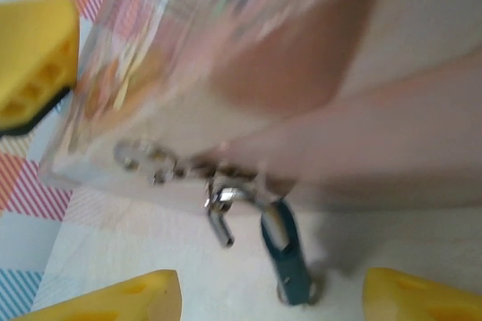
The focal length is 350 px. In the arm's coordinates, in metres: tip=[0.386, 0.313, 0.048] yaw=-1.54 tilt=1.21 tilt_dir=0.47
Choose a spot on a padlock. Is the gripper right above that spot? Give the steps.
Padlock: pixel (285, 253)
Going straight down, the gripper lands at: (358, 301)
Offset right in the picture ≈ -0.004 m
Offset up in the picture ≈ 0.011 m
Picture right, in the arm's axes = (cos(yaw), sin(yaw)) = (cos(-1.54), sin(-1.54)) = (0.031, -1.000)
Picture up, in the arm's axes = (-sin(yaw), cos(yaw)) = (1.000, 0.031)
Move = offset right × picture right + offset up × picture up = -0.004 × (0.031, -1.000) + 0.011 × (1.000, 0.031) = (0.011, 0.004) m
Target = tip + move = (0.386, 0.313) + (0.011, 0.004) = (0.397, 0.317) m
Distance to move = √(0.011² + 0.004²) = 0.012 m
Lined up (within 0.02 m)? 0.012 < 0.02, so yes
